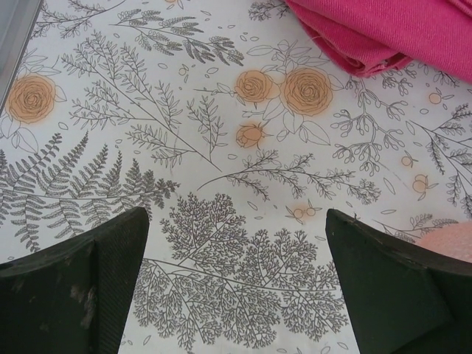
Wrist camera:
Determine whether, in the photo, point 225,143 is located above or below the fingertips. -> In the photo, point 225,143 is above the fingertips.
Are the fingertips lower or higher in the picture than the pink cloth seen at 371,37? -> The fingertips are lower in the picture.
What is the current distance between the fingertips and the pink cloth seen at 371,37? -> 0.146 metres in a straight line.
